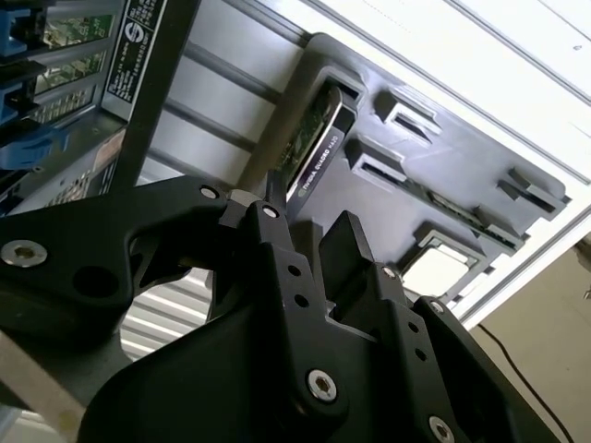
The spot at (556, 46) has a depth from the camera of 22.2 cm.
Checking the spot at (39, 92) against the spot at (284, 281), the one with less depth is the spot at (284, 281).
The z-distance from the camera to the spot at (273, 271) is 8.3 cm.
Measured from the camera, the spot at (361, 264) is 12.4 cm away.
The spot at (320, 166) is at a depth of 18.3 cm.
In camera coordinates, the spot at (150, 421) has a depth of 5.1 cm.
